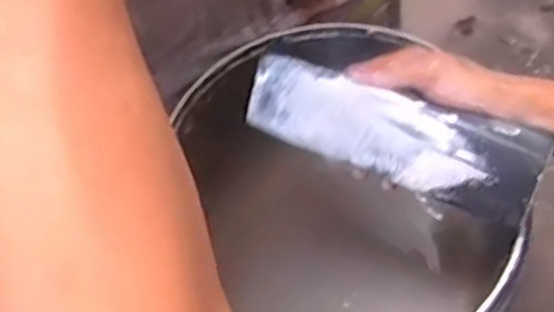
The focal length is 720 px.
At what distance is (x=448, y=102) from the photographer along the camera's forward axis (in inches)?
20.66

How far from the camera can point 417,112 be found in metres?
0.523

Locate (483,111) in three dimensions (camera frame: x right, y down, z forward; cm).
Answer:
(15.1, -3.2, 52.0)

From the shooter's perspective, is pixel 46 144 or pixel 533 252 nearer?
pixel 46 144

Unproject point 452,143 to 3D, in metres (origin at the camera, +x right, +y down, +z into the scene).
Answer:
(0.127, -0.009, 0.515)

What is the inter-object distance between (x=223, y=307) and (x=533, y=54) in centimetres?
84.2

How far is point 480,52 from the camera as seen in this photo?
1018mm

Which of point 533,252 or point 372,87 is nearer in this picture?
point 372,87

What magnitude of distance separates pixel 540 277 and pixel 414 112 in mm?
427

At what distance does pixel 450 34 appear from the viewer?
1.025 meters

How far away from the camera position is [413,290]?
738 millimetres

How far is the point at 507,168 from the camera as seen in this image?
502 mm

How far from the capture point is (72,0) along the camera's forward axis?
0.741 feet

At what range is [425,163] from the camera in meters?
0.529

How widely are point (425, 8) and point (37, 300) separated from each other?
0.900m

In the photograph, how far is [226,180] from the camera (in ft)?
2.741

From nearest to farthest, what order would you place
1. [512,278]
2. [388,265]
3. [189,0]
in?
[512,278]
[189,0]
[388,265]

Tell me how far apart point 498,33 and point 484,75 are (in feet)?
1.750

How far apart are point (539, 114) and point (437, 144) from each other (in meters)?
0.076

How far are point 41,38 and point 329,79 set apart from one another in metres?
0.341

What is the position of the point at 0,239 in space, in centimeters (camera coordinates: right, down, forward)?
(-8.6, 2.6, 22.7)

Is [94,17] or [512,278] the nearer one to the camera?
[94,17]

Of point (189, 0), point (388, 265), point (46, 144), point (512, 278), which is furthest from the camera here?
point (388, 265)
